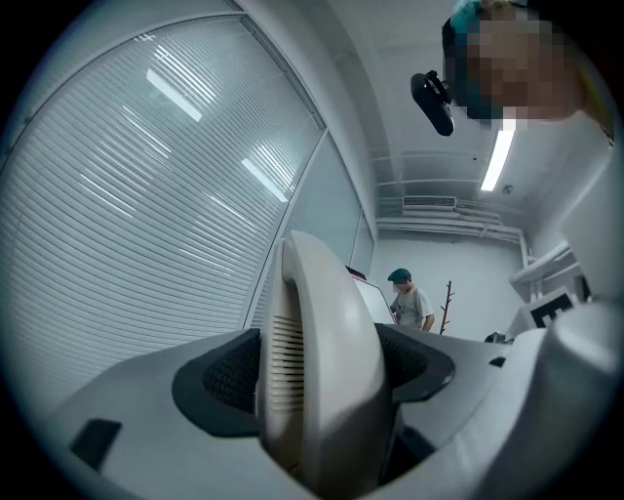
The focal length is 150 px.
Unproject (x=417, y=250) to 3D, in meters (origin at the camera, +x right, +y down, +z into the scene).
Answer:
(1.896, -0.006, 2.345)

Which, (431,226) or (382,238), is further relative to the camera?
(382,238)

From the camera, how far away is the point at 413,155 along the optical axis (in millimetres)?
1660

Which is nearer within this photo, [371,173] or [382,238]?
[371,173]

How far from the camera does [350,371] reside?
0.06 metres

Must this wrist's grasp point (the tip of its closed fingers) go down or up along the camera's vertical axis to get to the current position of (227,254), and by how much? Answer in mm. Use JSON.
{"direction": "up", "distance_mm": 39}

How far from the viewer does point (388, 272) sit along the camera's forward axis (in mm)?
2377

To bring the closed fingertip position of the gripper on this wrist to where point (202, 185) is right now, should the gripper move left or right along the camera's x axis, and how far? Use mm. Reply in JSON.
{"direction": "left", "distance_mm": 393}

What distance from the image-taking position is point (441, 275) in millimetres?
1989

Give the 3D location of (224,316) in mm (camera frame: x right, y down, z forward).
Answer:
(-366, 274, 525)

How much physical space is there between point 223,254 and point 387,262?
8.483ft

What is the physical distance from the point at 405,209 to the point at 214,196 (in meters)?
2.60

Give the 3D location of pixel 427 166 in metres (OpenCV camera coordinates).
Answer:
(1.783, -1.318, 1.768)

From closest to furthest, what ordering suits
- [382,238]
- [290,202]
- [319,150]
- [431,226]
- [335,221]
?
[290,202] → [319,150] → [335,221] → [431,226] → [382,238]

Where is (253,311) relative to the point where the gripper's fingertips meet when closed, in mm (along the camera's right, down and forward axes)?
(-278, 217, 497)

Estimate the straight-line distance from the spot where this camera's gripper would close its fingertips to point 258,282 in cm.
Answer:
59.3

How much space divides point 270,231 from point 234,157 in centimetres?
36.6

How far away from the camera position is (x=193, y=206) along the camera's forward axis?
0.40 m

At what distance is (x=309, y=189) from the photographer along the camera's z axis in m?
0.92

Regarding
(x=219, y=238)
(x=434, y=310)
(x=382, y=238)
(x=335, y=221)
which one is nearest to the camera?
(x=219, y=238)

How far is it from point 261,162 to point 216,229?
368 millimetres

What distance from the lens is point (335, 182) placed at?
121.0cm

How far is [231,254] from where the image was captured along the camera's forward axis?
544mm

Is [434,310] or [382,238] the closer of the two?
[434,310]

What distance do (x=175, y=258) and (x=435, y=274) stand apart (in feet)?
9.92

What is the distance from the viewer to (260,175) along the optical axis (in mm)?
611

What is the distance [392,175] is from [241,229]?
262.3 centimetres
